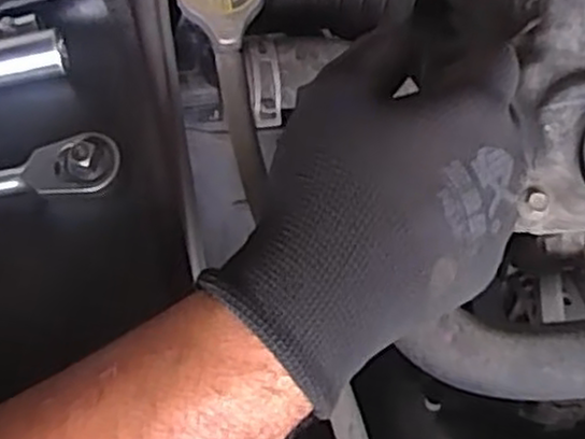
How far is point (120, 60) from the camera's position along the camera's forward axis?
36.7 centimetres

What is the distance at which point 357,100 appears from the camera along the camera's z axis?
27.9 cm

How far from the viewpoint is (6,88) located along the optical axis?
0.364 meters

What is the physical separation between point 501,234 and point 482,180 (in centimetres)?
2.8

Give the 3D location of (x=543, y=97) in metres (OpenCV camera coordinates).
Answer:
(0.123, -0.060, 0.393)

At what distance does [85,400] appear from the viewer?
245 mm

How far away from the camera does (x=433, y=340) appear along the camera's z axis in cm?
42.4

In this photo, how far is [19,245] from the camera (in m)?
0.342

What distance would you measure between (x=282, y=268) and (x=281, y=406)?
4.3cm

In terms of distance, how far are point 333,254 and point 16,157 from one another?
160 mm

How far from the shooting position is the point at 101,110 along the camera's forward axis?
357 mm

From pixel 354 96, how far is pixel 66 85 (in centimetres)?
15.4

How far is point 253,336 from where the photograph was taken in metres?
0.247

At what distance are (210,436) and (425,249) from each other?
93 mm

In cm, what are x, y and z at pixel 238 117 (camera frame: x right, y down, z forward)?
(-2.6, -4.8, 37.2)

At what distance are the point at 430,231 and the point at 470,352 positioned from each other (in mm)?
176

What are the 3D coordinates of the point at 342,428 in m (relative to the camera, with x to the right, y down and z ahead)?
(0.019, 0.082, 0.316)

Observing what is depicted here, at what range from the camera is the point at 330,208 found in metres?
0.261
